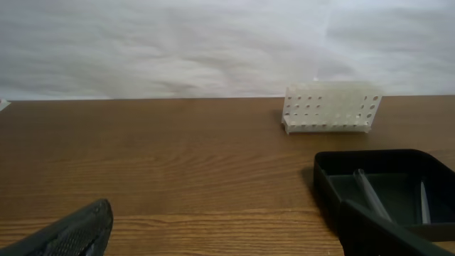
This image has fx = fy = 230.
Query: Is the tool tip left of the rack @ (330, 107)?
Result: yes
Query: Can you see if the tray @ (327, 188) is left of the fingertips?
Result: no
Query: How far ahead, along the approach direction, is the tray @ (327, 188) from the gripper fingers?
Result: around 17.3cm
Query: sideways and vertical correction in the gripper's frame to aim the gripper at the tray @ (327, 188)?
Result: right by 13.5cm, then down by 13.4cm
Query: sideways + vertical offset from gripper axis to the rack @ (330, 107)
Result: right by 20.5cm, then down by 9.0cm
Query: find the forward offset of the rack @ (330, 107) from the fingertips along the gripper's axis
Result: around 36.4cm
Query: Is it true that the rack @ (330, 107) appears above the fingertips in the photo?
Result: yes
